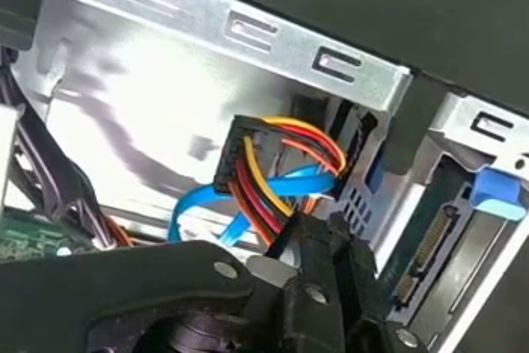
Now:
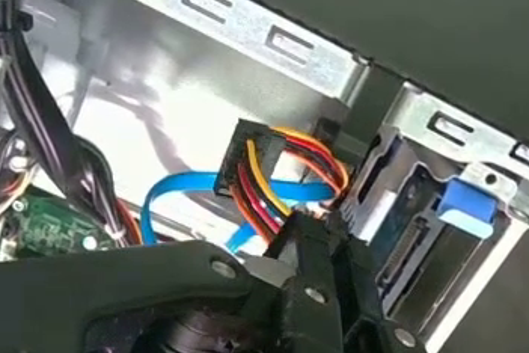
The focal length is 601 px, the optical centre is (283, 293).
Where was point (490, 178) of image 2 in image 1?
[519, 163]
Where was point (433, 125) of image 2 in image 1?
[475, 125]
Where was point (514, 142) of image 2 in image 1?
out of view
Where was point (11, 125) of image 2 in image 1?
out of view
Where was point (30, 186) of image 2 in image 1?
out of view
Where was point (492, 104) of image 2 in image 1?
out of view
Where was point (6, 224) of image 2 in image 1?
out of view
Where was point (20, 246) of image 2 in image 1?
out of view
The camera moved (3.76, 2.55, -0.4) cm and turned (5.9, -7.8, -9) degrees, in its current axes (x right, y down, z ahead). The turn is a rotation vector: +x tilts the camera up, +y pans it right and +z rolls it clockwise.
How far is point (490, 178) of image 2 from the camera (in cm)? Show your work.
Match in image 1: (519, 163)
Lens distortion: small
Without the rotation = (519, 163) rotated by (-5.9, 7.8, 9) degrees = (629, 267)
Disparity in x = 629 − 490 = 139 px
Pixels from centre = 629 − 283 = 346 px
Depth = (focal length × move right − pixels from centre × move ahead) ÷ disparity = (601 × 3.76 − 346 × (-0.4)) ÷ 139 = (2259.76 − (-138.4)) ÷ 139 = 2398.16 ÷ 139 = 17.3 cm
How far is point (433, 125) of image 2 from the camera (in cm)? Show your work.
Match in image 1: (475, 125)
Lens distortion: small
Without the rotation = (475, 125) rotated by (-5.9, 7.8, 9) degrees = (585, 222)
Disparity in x = 585 − 433 = 152 px
Pixels from centre = 585 − 283 = 302 px
Depth = (focal length × move right − pixels from centre × move ahead) ÷ disparity = (601 × 3.76 − 302 × (-0.4)) ÷ 152 = (2259.76 − (-120.8)) ÷ 152 = 2380.56 ÷ 152 = 15.7 cm
